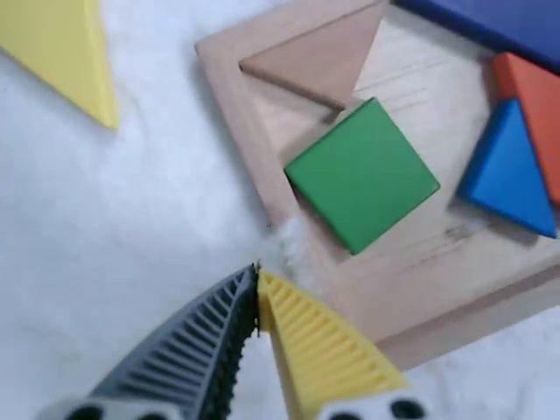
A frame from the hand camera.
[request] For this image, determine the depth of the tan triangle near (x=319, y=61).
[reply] ~0.122 meters.
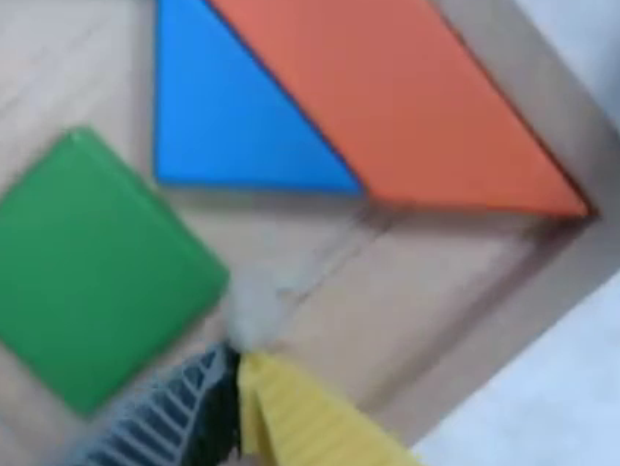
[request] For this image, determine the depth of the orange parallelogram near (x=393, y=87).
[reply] ~0.106 meters.
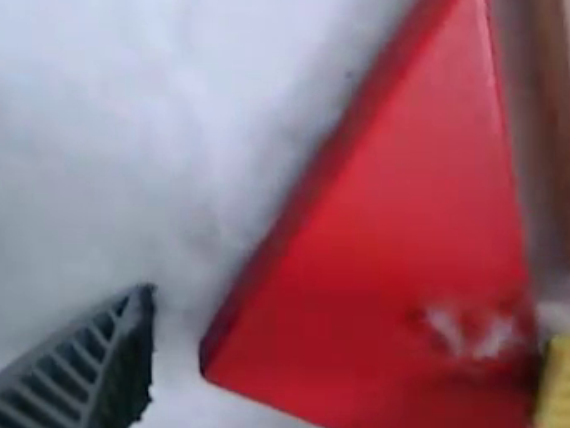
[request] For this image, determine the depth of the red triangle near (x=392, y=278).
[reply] ~0.114 meters.
